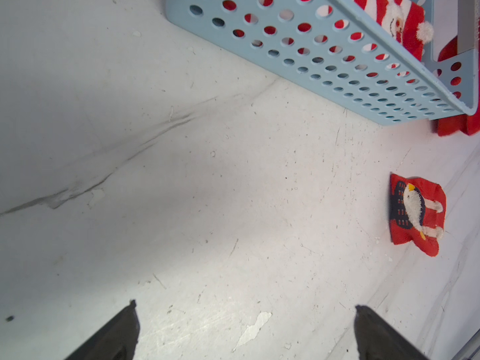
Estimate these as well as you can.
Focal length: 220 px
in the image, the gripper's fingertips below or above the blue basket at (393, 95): below
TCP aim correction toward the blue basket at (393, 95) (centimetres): right 12.7 and up 7.0
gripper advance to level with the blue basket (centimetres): 15.1
